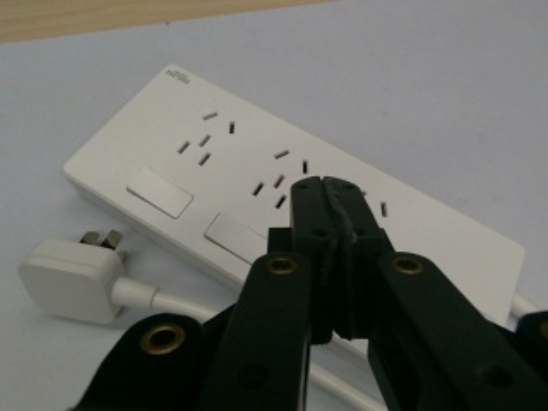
the white power strip located at 276,184 depth value (centimetres) = 18.1
the spot at pixel 297,41 distance from lens (centimetres) = 25.9
the spot at pixel 252,194 depth estimate (centimetres) = 17.8
